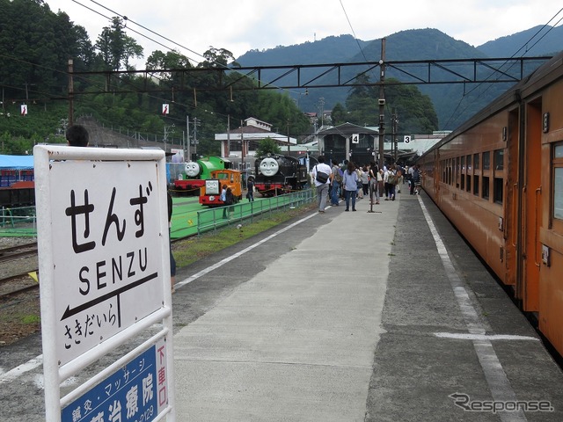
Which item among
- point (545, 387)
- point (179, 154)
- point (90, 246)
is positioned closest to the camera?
point (90, 246)

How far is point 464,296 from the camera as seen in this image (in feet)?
29.1

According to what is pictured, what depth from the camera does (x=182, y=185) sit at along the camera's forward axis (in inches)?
1768

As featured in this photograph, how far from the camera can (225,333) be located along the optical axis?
22.7 ft

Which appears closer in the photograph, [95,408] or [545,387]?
[95,408]

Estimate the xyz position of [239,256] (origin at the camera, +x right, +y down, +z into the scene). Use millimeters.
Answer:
(-820, 889, 12828)

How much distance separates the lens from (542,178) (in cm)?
632

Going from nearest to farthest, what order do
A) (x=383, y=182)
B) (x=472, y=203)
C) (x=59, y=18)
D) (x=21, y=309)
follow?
1. (x=21, y=309)
2. (x=472, y=203)
3. (x=383, y=182)
4. (x=59, y=18)

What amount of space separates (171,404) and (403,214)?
20.5 meters

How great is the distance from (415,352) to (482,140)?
6.02 meters

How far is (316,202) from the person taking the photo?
30016 millimetres

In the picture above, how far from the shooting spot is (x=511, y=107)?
8023 mm

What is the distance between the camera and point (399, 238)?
15609 mm

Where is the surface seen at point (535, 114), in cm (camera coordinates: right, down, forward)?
(277, -105, 713)

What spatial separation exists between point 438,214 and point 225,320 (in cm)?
1756

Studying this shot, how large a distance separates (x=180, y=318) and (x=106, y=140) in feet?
201

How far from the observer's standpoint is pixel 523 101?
24.1ft

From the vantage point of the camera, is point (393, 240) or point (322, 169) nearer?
point (393, 240)

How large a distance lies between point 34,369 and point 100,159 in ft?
12.9

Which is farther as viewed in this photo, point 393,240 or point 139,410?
point 393,240

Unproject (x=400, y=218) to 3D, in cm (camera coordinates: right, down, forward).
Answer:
(391, 25, 2145)

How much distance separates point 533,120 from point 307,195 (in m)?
21.5

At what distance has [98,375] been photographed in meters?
2.48
